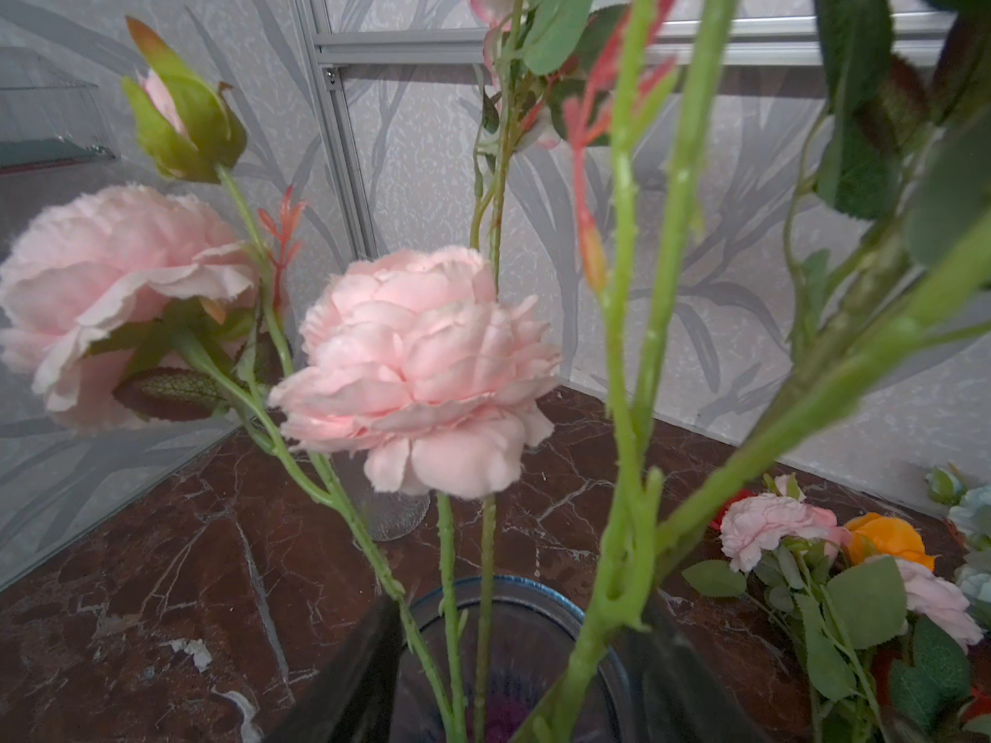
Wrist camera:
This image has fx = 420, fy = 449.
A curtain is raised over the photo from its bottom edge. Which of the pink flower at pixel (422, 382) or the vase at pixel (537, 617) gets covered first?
The vase
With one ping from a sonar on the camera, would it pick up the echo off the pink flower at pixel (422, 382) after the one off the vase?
No
